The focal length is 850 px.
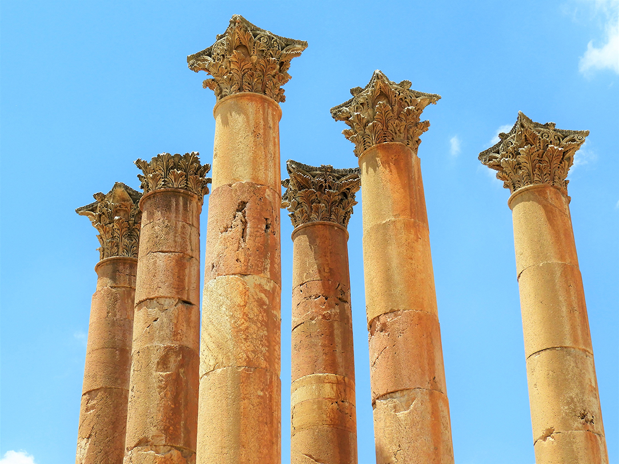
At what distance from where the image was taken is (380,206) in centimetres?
2102

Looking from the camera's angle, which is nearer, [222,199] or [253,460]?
[253,460]

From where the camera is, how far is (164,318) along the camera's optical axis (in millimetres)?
23781

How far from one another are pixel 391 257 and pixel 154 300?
298 inches

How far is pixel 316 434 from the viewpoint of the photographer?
24000 mm

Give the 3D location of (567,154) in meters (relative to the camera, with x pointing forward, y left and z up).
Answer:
(25.92, -7.87, 2.36)

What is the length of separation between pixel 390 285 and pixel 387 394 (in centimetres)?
256

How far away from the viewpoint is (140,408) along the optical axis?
73.4ft

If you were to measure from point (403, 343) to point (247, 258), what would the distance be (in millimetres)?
4050

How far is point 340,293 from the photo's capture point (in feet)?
86.4

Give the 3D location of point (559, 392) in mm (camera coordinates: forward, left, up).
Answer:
(22203, -6533, -4193)

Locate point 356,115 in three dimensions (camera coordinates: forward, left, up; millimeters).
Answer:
(22875, -1263, 3150)

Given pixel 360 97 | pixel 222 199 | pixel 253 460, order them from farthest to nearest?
pixel 360 97
pixel 222 199
pixel 253 460

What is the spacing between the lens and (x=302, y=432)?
79.6 feet

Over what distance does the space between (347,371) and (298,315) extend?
237 cm

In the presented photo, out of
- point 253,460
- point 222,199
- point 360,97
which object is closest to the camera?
point 253,460

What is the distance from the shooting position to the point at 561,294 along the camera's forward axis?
23469 mm

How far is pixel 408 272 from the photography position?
1991 centimetres

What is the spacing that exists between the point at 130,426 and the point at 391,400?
7599mm

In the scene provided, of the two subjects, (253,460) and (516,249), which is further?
(516,249)

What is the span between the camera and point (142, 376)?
22797 mm

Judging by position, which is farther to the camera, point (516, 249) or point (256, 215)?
point (516, 249)

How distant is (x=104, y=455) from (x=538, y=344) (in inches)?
513
